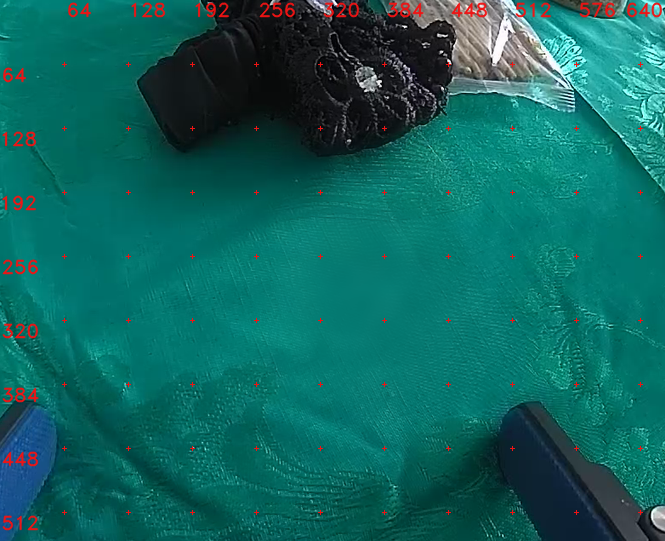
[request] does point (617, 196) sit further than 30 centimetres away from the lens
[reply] no
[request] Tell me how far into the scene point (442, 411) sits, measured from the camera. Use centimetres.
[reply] 11.7
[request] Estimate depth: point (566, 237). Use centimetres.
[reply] 15.2
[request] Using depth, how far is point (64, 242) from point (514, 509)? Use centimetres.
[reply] 13.5
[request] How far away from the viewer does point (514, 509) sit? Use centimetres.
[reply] 10.4
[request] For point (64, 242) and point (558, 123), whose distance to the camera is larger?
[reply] point (558, 123)
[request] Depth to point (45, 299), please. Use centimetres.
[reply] 12.4
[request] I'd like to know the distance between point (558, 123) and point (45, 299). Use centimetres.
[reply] 18.9
